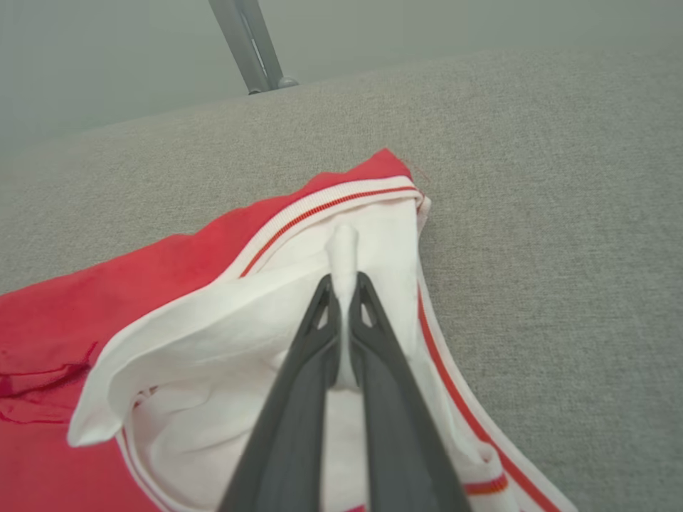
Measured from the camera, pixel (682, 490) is eleven centimetres away.
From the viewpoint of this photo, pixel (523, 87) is twenty-four centimetres away.
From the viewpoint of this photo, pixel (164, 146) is twenty-nine centimetres away.
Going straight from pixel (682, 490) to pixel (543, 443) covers four centimetres.
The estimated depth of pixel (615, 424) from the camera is twelve centimetres.
